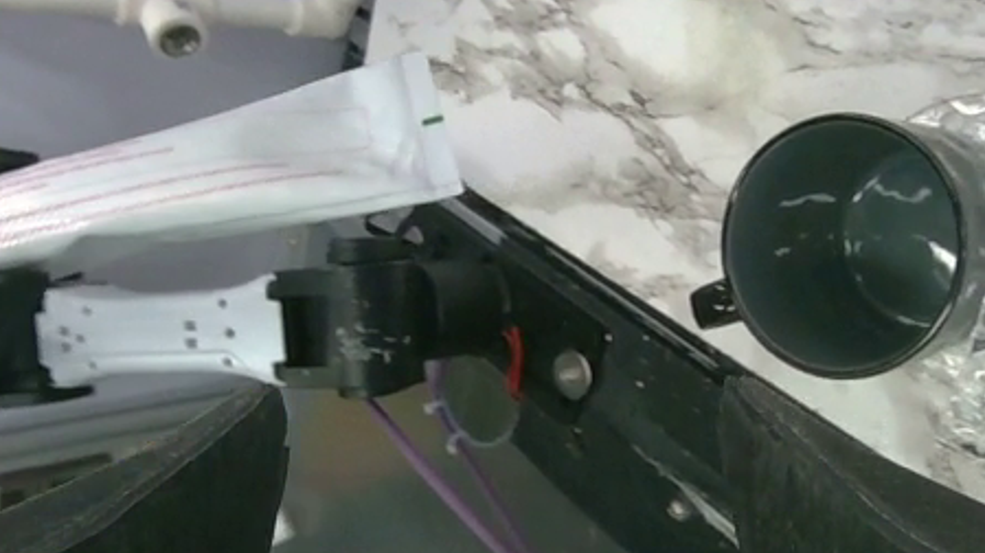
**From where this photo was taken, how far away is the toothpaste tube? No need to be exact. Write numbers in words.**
Two hundred twenty-eight millimetres.

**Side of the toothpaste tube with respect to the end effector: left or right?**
Left.

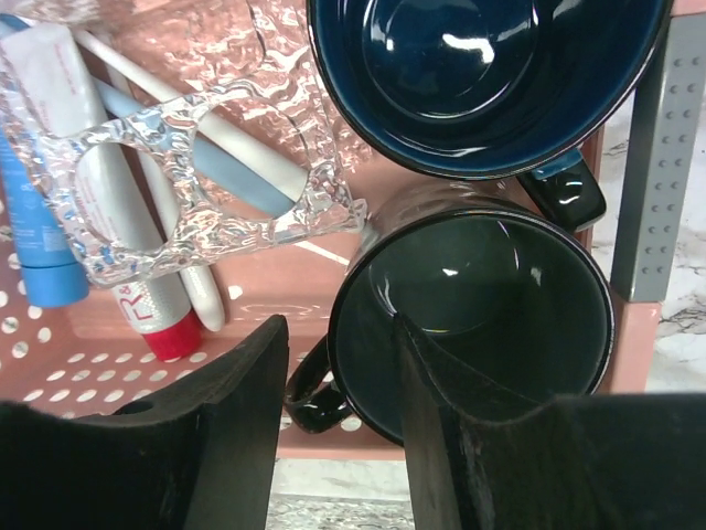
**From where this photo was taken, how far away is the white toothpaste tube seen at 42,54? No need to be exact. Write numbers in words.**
One hundred seventy-four millimetres.

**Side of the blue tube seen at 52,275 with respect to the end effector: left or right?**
Left.

